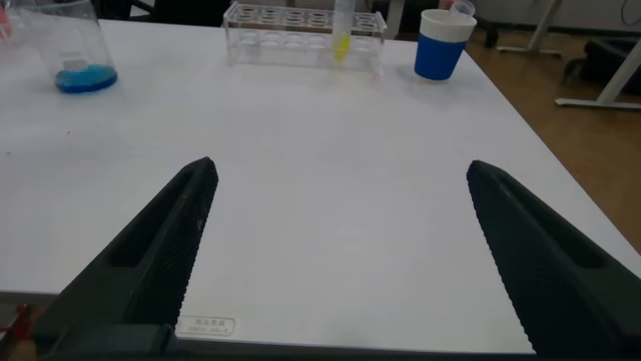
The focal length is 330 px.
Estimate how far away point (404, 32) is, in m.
2.930
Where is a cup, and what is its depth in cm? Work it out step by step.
Position in the image: (446, 26)
Endpoints: (419, 42), (464, 48)
Span in pixels = √((464 − 419)² + (48 − 42)²) = 45 px
Physical span ≈ 6.7 cm
Distance from the camera = focal length × physical span / span in pixels = 330 × 6.7 / 45 = 49.1 cm
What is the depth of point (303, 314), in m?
0.229
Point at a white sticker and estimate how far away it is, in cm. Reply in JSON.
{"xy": [216, 326], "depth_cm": 21.8}
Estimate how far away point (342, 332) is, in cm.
22.2
